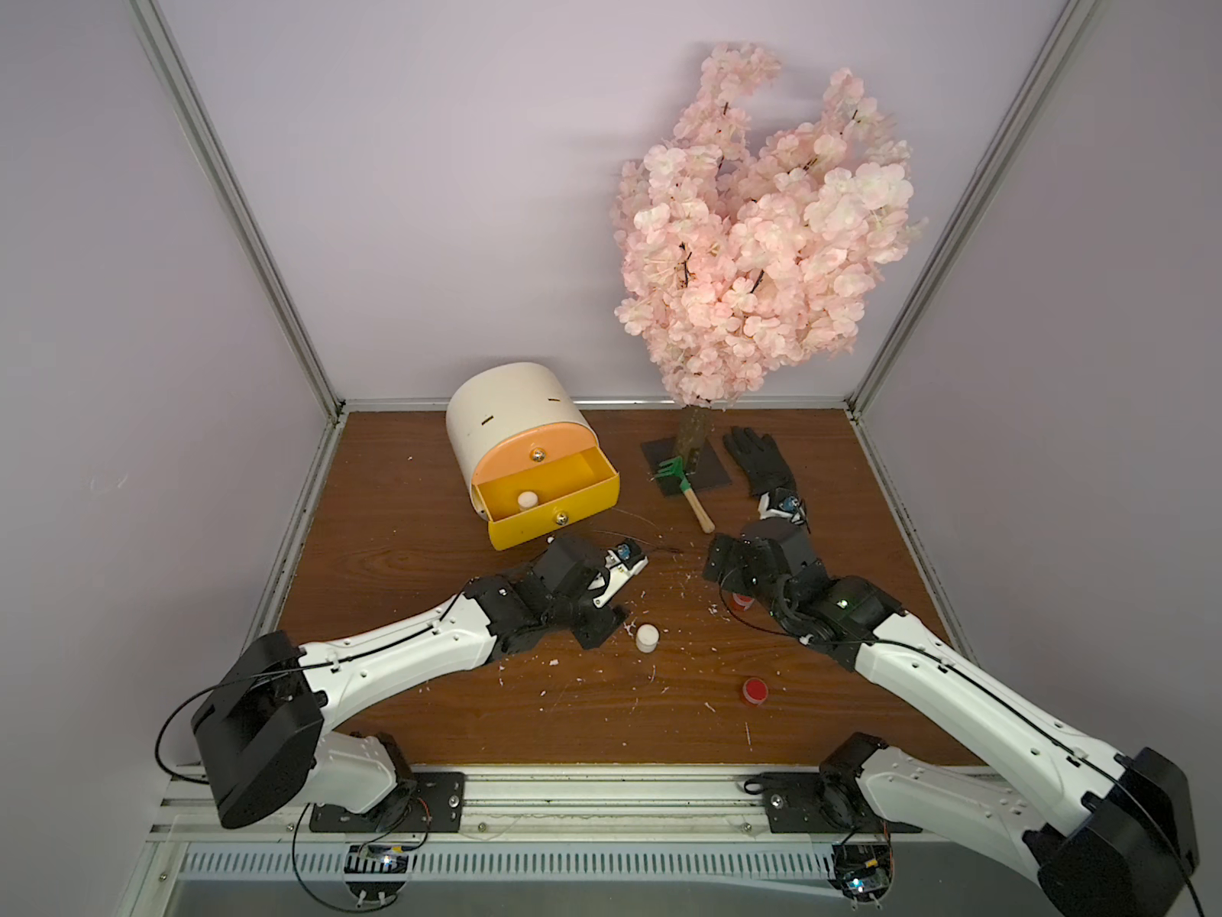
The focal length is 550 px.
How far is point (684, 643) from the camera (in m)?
0.89
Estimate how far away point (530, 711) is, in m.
0.83
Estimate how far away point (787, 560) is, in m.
0.58
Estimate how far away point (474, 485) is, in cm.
88.6
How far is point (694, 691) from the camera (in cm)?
84.2
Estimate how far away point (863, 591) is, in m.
0.56
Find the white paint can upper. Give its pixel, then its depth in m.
(648, 636), 0.866 m
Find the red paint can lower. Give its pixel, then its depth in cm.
(755, 689), 81.4 cm
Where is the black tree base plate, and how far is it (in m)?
(706, 471), 1.105 m
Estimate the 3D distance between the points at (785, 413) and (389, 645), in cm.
101.5
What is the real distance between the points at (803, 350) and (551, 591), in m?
0.45
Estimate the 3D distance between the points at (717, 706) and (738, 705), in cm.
3.1
